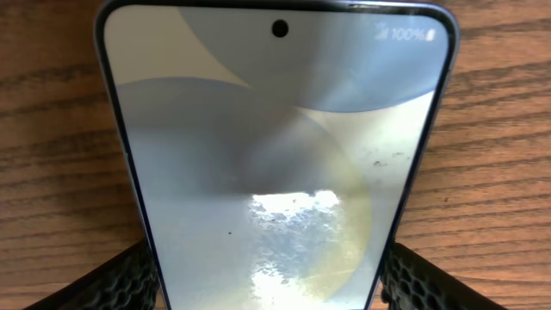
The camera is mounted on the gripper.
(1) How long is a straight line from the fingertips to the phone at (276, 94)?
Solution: From the end effector fingertips to the phone at (276, 94) it is 2.3 in.
